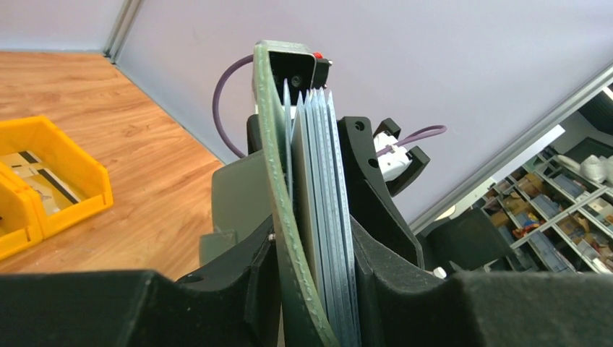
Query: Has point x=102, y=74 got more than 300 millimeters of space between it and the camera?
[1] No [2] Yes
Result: [2]
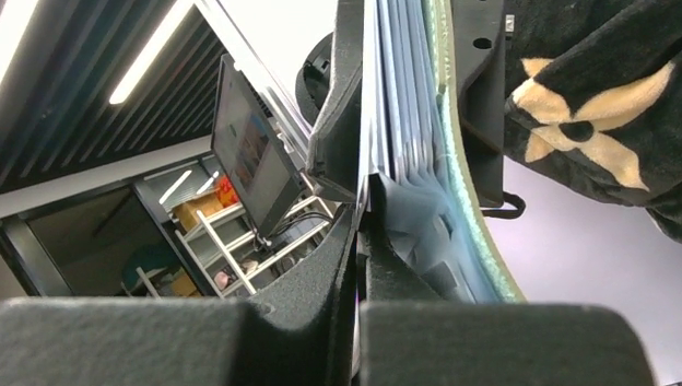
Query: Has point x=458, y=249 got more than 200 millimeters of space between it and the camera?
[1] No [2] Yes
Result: [1]
